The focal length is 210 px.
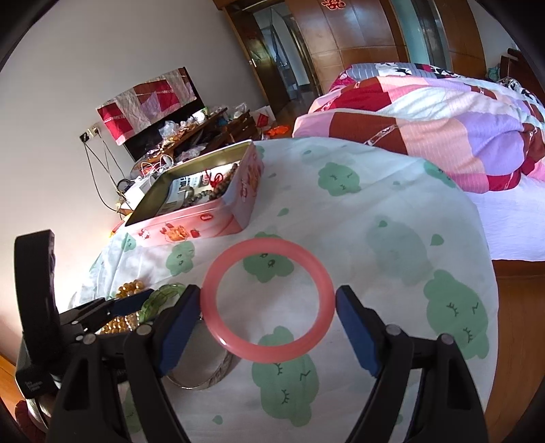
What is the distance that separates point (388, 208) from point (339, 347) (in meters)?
0.123

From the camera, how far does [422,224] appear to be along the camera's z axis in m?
0.133

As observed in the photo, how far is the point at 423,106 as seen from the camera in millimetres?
352

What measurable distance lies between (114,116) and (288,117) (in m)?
2.224

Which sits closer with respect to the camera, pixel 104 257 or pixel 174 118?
pixel 104 257

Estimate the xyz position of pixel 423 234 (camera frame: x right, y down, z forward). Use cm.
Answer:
(12.2, 0.1, 12.8)

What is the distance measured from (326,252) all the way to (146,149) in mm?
1601

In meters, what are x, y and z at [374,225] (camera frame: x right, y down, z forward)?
(0.090, -0.006, 0.156)

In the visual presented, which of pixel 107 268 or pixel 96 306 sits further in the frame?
pixel 107 268

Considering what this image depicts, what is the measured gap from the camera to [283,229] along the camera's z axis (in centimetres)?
20.2

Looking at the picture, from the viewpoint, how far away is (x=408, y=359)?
0.166 ft

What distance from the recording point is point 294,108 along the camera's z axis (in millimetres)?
2838

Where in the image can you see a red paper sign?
(334, 4)

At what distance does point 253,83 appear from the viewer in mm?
2407

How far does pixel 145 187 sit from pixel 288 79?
3632mm

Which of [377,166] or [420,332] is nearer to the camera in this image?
[420,332]

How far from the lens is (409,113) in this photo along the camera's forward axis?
0.383 m

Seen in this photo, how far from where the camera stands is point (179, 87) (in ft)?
4.472
